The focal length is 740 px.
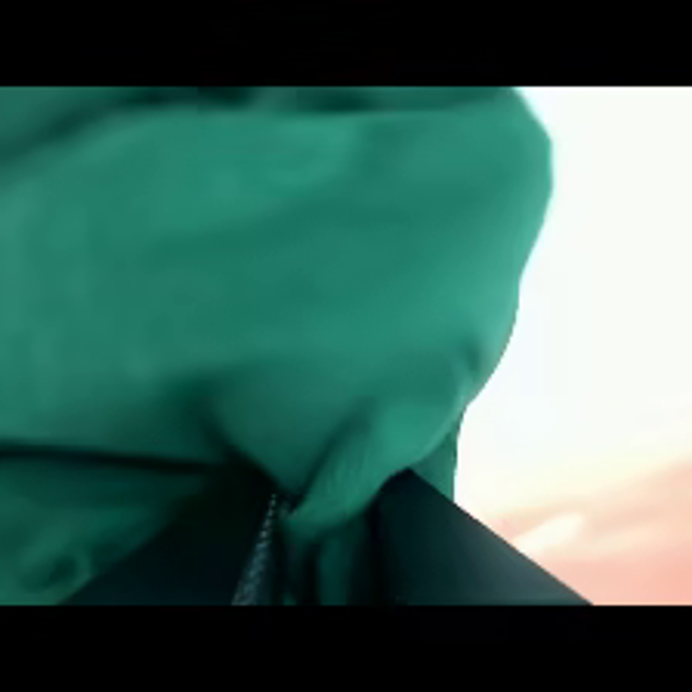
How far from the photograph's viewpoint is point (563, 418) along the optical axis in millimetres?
238

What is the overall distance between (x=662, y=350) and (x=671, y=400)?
0.052ft

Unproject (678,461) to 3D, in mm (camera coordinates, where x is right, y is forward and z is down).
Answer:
(110, 230, 32)

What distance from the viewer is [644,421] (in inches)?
9.18

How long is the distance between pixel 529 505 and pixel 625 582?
0.037 metres

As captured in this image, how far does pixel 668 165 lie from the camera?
243mm

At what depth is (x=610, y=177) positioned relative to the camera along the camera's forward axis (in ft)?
0.808

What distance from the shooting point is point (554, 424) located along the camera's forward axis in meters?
0.238

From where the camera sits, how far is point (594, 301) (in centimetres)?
24.2

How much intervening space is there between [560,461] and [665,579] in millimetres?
47

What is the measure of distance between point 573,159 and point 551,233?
0.087 ft

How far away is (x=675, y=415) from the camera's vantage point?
0.231 m

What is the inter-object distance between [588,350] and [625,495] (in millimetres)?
47

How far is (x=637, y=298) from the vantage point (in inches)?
9.40

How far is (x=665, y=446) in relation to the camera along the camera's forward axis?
0.758ft

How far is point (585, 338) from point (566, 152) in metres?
0.064

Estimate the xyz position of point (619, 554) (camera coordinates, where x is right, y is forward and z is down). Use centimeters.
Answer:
(9.3, 23.2, 6.2)

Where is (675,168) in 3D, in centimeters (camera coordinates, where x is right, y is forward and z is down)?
(11.5, 24.3, -6.2)
